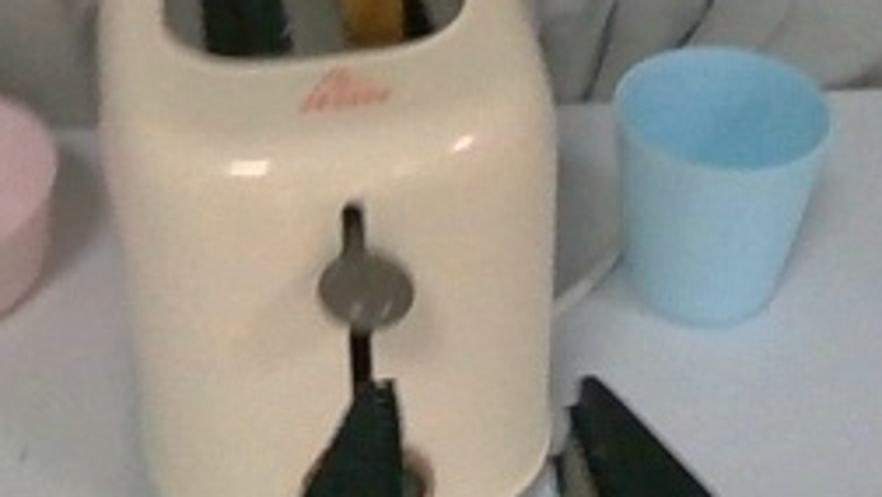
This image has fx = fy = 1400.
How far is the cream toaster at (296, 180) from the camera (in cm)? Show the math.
True size: about 12.1 cm
Edge pixels: (112, 193), (553, 163)
Apparent size = sqrt((553 - 112)^2 + (193 - 163)^2) = 442 px
Distance from the camera = focal length * true size / apparent size = 1400 * 12.1 / 442 = 38.3 cm
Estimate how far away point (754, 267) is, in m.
0.506
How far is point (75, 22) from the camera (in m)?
0.588
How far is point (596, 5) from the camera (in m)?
0.596
